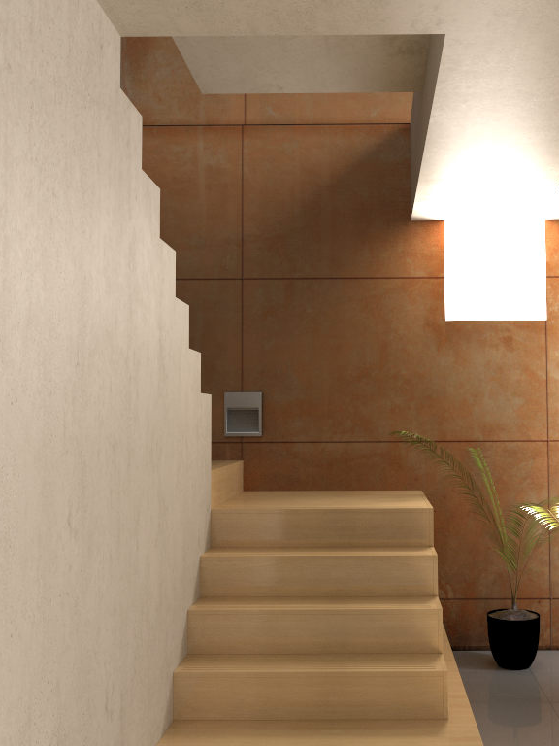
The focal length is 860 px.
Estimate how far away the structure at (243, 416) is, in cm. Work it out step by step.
Edge pixels: (243, 392), (243, 436)
Physical size ≈ 26.1 cm
Size in pixels = 436 − 392 = 44 px
Depth = focal length × physical size ÷ size in pixels = 860 × 26.1 ÷ 44 = 510.1 cm
